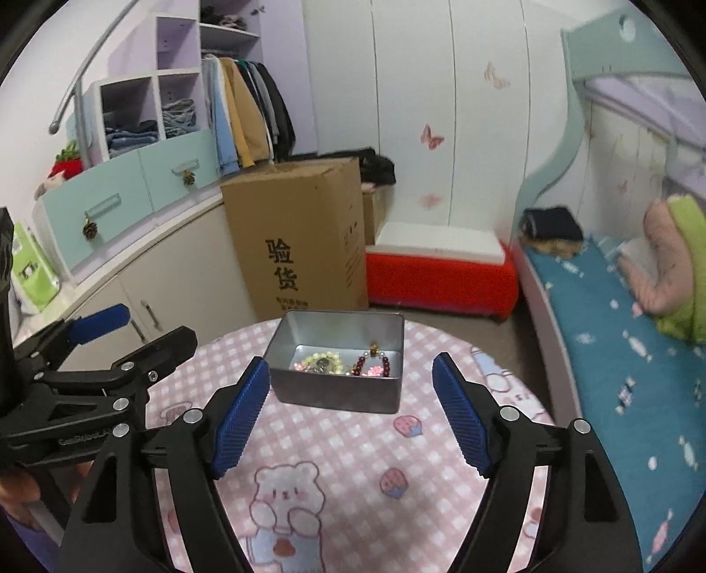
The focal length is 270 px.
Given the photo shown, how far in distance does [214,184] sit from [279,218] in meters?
0.407

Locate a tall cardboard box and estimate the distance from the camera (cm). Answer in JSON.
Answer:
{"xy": [300, 238], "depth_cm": 91.6}

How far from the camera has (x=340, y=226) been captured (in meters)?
0.905

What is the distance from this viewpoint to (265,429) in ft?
0.895

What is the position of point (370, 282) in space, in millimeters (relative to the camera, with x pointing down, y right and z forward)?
(-57, 115, 1386)

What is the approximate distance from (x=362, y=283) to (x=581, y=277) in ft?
3.440

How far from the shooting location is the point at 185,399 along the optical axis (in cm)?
30.4

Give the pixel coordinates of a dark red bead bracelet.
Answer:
[374,364]

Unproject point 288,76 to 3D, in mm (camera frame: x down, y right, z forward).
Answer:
(-1171, -319, 1098)

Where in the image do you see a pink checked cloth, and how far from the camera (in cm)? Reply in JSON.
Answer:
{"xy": [353, 454], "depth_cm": 24.3}

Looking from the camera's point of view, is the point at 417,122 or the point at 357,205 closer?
the point at 357,205

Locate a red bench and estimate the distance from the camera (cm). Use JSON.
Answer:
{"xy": [441, 277], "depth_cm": 126.1}

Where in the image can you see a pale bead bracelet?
(324, 359)

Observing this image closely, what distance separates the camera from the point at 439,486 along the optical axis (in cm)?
20.3

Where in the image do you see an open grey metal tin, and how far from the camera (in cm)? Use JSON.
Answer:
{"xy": [335, 390], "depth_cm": 26.4}

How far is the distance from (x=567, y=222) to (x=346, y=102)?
4.252 feet

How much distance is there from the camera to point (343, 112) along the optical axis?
1.242 m

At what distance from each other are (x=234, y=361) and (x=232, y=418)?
31.8cm

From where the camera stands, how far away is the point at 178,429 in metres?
0.063

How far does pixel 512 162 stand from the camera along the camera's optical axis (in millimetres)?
1128

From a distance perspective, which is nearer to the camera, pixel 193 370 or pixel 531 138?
pixel 193 370

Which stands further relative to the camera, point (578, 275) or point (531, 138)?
point (531, 138)

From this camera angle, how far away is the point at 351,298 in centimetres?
110.9
